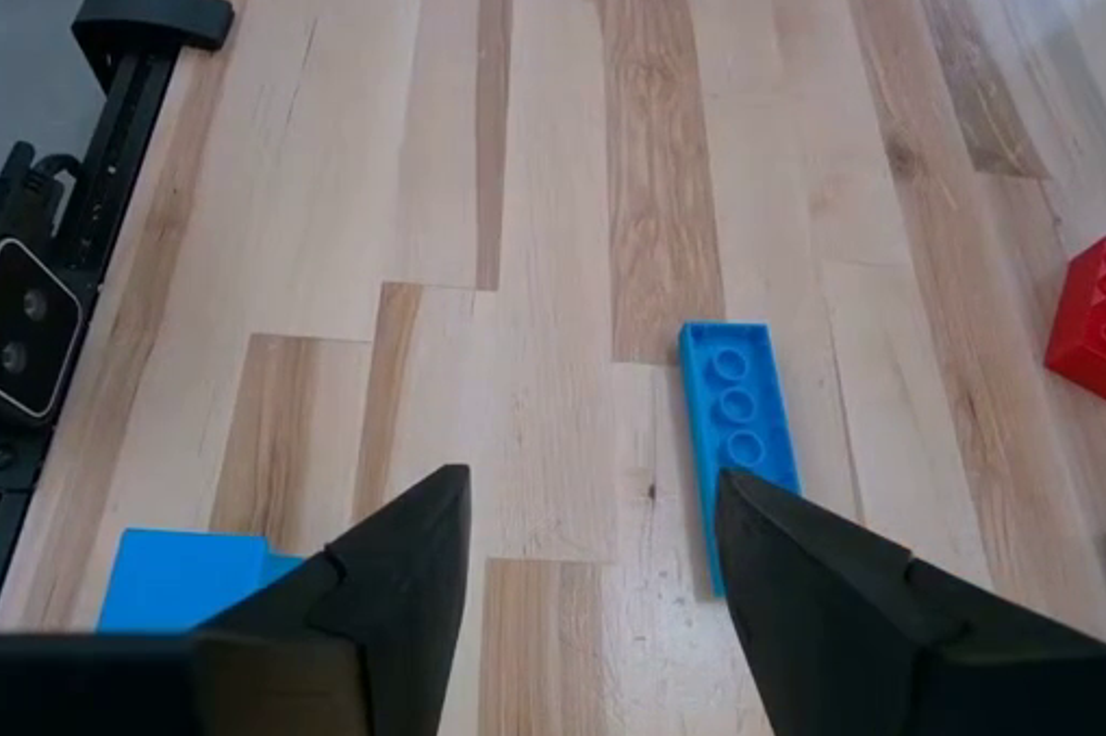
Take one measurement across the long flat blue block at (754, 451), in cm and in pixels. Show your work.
Physical size ~ 3.4 cm
Edges: (694, 459), (791, 447)
Apparent size = sqrt((791 - 694)**2 + (459 - 447)**2) = 98 px
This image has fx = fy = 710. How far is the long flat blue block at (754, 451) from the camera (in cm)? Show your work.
Distance from the camera = focal length * physical size / apparent size = 710 * 3.4 / 98 = 24.6 cm
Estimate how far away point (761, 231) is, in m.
0.300
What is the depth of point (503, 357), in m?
0.259
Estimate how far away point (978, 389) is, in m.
0.278
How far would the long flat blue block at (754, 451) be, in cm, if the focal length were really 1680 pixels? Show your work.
Distance from the camera = focal length * physical size / apparent size = 1680 * 3.4 / 98 = 58.3 cm
